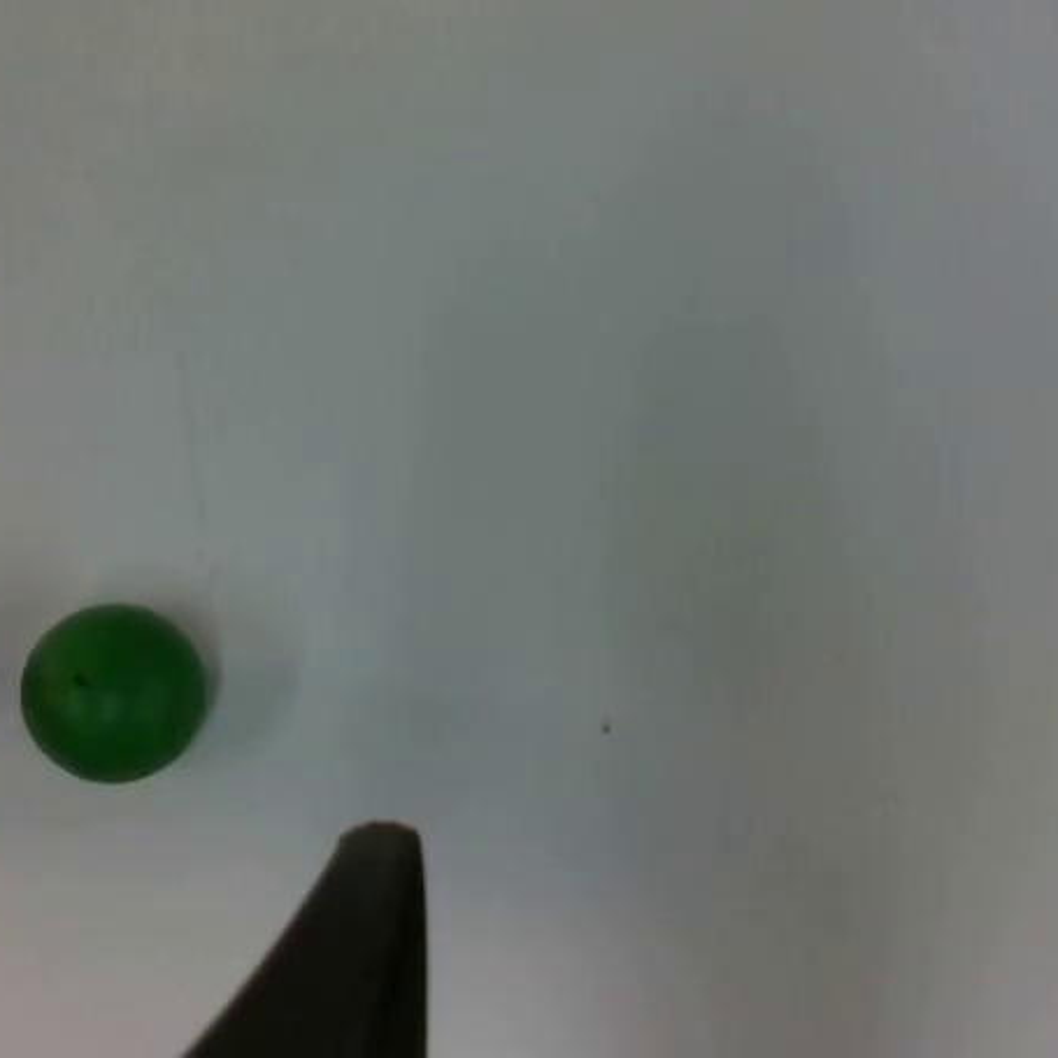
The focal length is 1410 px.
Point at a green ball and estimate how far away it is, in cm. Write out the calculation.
Pixel: (112, 675)
Endpoints: (50, 757), (178, 629)
Size in pixels = sqrt((178 - 50)**2 + (757 - 629)**2) = 181 px
Physical size ~ 4.2 cm
Distance = focal length * physical size / size in pixels = 1410 * 4.2 / 181 = 32.7 cm
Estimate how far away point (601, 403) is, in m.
0.388
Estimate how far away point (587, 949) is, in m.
0.351
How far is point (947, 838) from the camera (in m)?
0.354
